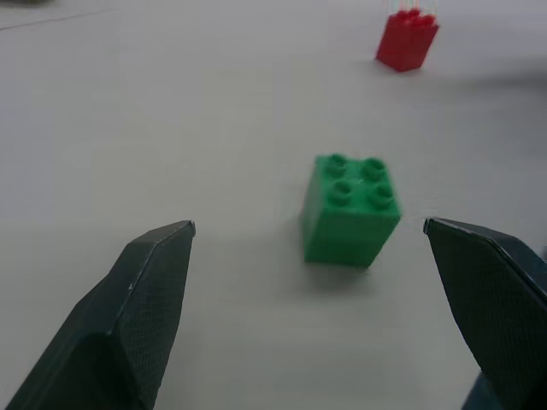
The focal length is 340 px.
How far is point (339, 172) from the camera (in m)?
0.131
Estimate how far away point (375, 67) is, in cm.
27.9
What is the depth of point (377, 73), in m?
0.271
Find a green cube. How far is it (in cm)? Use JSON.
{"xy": [350, 215], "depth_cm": 12.0}
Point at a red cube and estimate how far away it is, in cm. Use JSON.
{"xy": [408, 33], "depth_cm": 26.2}
